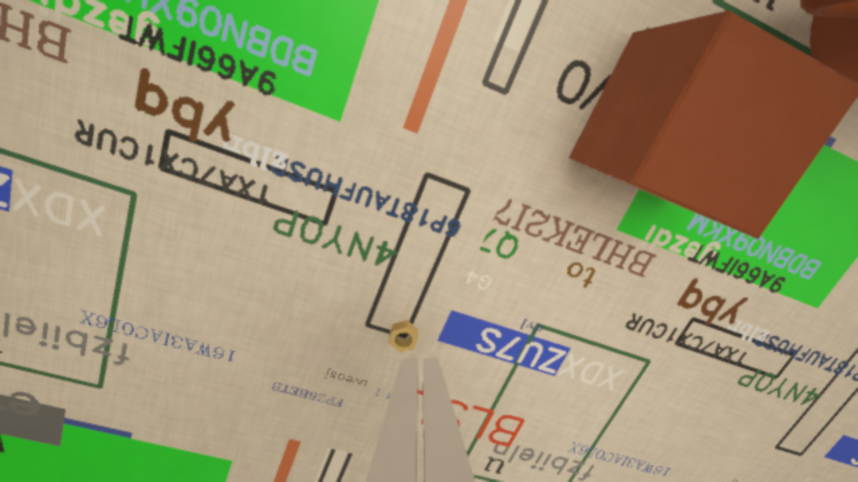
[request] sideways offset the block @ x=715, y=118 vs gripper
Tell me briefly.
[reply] 9 centimetres right, roughly.
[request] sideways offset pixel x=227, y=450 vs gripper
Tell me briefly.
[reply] 11 centimetres left, roughly.
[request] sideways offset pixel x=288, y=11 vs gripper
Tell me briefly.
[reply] 5 centimetres left, roughly.
